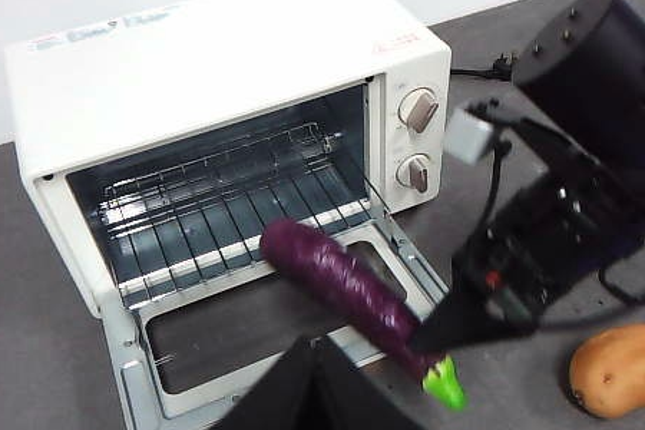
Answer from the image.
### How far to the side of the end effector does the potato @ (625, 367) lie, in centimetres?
23.6 cm to the right to line up with the potato @ (625, 367).

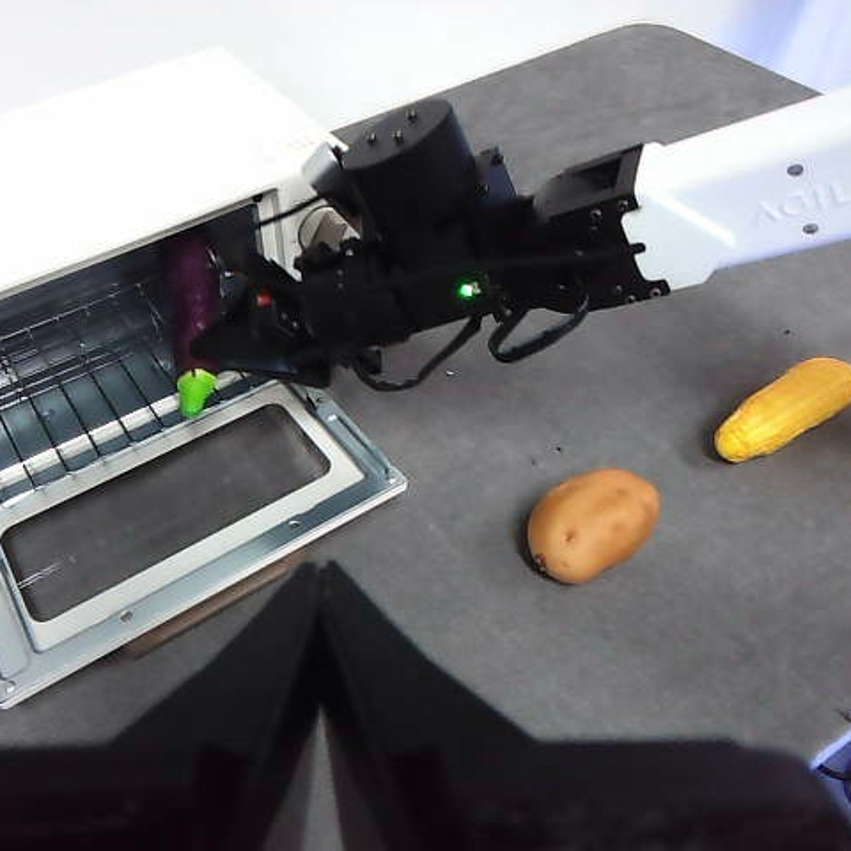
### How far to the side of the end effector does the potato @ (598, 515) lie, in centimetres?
17.8 cm to the right to line up with the potato @ (598, 515).

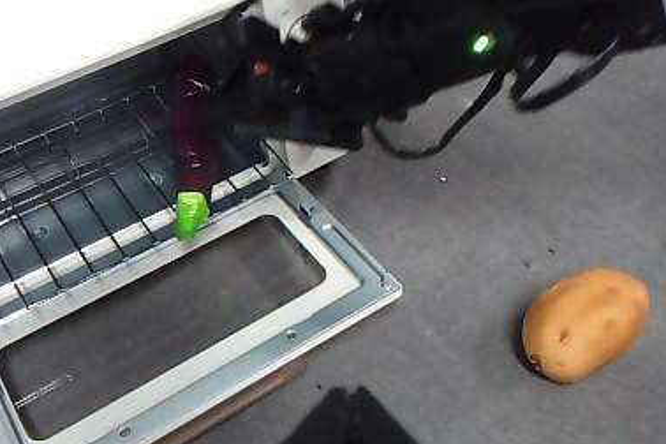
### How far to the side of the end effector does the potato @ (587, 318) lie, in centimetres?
15.5 cm to the right to line up with the potato @ (587, 318).

